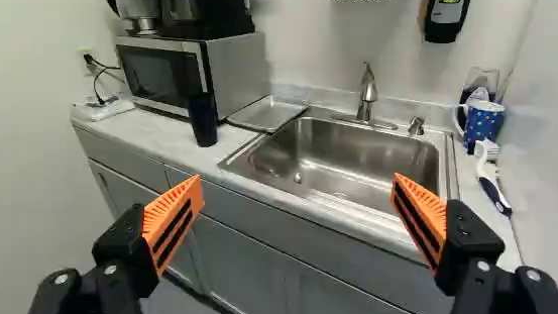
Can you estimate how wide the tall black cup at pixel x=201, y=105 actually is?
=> 85 mm
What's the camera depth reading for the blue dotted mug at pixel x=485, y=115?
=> 700 mm
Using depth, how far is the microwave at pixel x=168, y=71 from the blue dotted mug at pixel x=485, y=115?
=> 1065 mm
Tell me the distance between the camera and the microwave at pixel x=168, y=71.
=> 896 mm
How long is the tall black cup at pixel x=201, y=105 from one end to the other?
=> 176 mm
